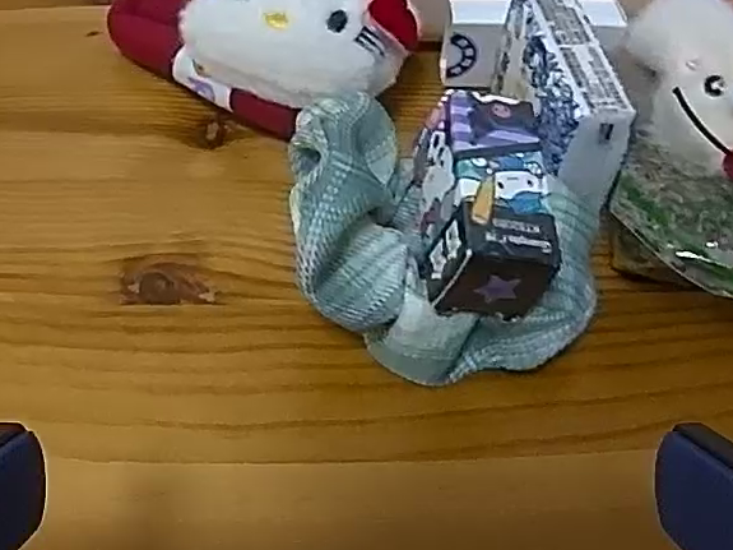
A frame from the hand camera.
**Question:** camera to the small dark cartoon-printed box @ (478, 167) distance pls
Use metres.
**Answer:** 0.22 m

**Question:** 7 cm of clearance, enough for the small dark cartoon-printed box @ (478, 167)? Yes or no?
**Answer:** yes

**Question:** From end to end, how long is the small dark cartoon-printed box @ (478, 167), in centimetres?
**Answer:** 6 cm

